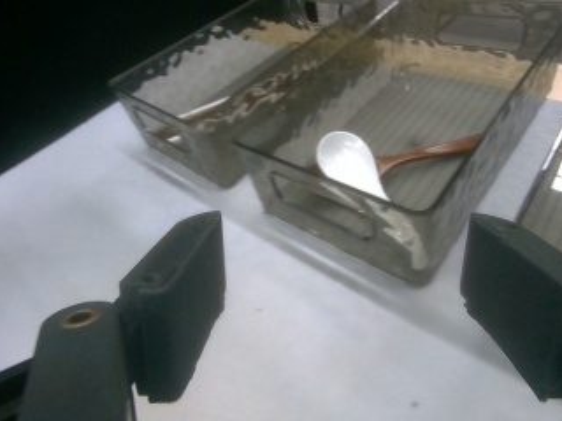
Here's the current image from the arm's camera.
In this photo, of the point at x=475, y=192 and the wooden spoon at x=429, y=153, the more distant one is the wooden spoon at x=429, y=153.
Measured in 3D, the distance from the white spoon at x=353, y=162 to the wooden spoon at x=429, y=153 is 0.065 metres.
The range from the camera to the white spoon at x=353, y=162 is 0.302 metres.
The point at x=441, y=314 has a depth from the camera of 0.228 metres.
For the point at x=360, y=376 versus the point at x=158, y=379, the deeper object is the point at x=360, y=376.
